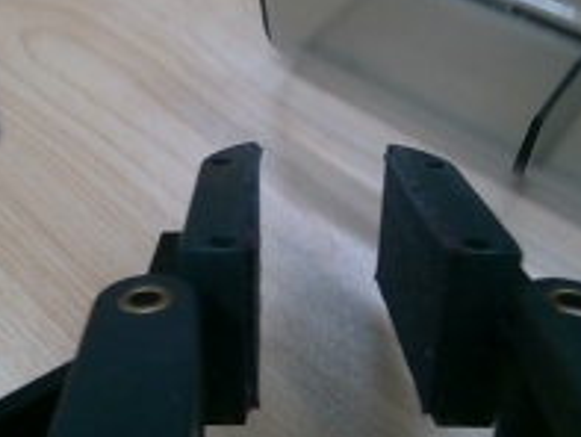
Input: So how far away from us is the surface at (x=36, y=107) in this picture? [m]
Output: 0.150
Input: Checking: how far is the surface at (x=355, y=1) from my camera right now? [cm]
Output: 11.6
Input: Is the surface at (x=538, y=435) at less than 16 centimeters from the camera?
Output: yes
